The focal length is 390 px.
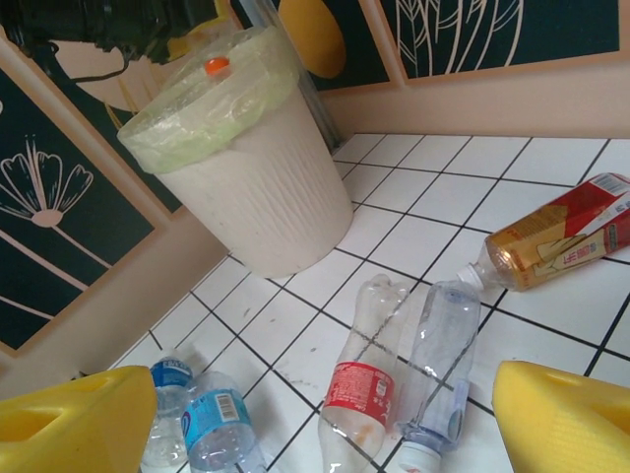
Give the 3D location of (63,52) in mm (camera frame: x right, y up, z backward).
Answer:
(-401, 300, -615)

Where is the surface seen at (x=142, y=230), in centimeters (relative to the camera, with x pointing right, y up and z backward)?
(-33.1, 2.0, -74.3)

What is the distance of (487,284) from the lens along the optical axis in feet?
1.327

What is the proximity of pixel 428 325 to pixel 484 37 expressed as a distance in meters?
0.408

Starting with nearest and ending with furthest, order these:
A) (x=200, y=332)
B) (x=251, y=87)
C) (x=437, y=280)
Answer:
(x=251, y=87)
(x=437, y=280)
(x=200, y=332)

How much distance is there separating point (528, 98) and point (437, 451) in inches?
19.26

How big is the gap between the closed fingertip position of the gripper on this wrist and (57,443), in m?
0.054

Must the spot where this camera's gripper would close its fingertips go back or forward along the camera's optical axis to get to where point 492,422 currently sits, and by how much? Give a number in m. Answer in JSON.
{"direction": "forward", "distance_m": 0.244}

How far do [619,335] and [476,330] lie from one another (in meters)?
0.118

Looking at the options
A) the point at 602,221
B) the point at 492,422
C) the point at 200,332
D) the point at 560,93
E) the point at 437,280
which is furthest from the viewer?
the point at 200,332

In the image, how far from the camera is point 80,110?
0.644 m

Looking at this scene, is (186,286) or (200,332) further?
(186,286)

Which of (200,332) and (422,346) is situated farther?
(200,332)

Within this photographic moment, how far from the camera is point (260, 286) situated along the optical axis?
0.646 metres

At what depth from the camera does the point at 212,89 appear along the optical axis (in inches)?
17.07

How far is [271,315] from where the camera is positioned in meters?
0.580

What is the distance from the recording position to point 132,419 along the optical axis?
0.084 m

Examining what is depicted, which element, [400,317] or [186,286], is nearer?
[400,317]

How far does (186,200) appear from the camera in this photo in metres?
0.545

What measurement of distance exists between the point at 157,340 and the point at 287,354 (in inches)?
11.65

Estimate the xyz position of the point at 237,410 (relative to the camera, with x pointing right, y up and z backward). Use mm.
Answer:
(-83, -183, -417)

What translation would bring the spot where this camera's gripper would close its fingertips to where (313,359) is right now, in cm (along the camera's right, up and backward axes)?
(-0.4, -11.3, -39.1)

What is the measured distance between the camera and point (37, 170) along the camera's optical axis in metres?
0.626

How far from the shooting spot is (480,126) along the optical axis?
2.100 feet

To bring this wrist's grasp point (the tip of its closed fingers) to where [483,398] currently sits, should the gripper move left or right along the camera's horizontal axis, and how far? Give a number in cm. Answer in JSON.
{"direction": "right", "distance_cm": 15.4}

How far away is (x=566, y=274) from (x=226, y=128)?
40.4 centimetres

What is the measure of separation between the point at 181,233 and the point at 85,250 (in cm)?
17.5
